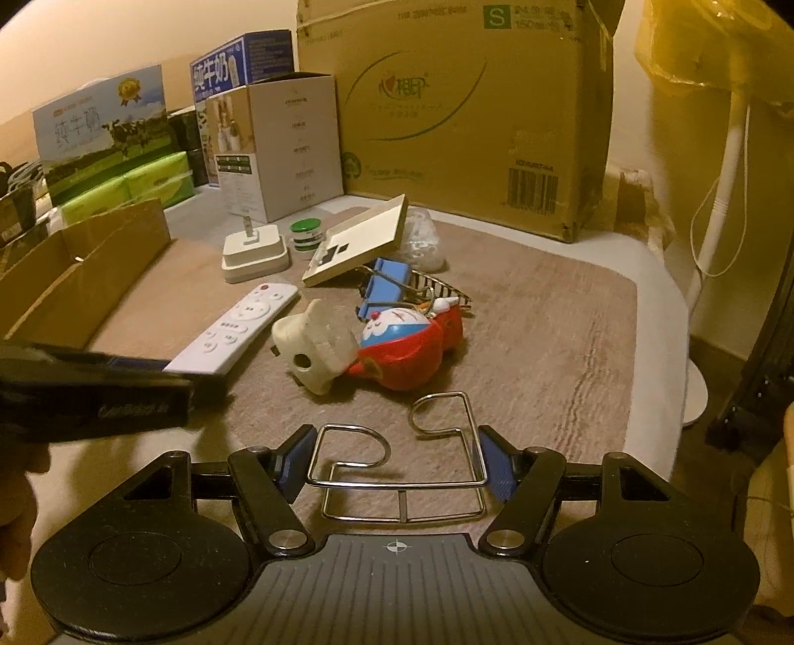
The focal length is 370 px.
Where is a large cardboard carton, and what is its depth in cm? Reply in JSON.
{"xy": [457, 109], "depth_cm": 33.5}
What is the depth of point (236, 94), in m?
0.331
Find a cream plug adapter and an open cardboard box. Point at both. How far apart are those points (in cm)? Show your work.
Cream plug adapter: pixel (310, 348), depth ≈ 18.6 cm
Open cardboard box: pixel (85, 278), depth ≈ 24.8 cm
Offset in the image plane ≈ 24.9 cm
Depth offset = 24.8 − 18.6 = 6.2 cm
Total distance = √(offset in the image plane² + depth offset²) = √(24.9² + 6.2²) = 25.7 cm
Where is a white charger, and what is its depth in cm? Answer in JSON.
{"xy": [254, 251], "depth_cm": 30.8}
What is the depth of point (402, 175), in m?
0.427
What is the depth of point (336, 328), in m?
0.206
